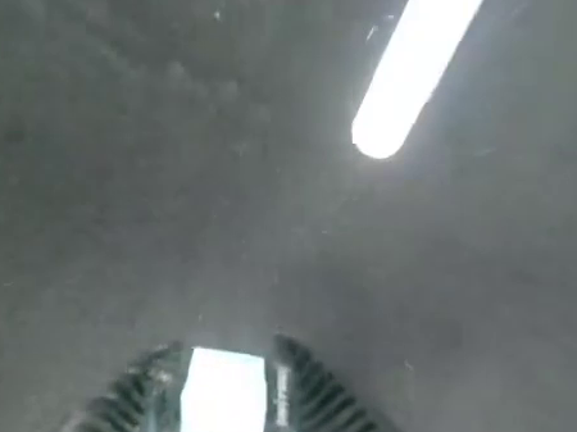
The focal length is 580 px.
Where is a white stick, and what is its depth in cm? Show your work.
Location: (417, 63)
Endpoints: (387, 45), (442, 74)
Apparent span = √((442 - 387)² + (74 - 45)²) = 62 px
True span ≈ 1.5 cm
Distance from the camera = focal length · true span / apparent span = 580 · 1.5 / 62 = 14.0 cm
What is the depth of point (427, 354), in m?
0.17
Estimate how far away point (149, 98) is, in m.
0.14
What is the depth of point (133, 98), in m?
0.14
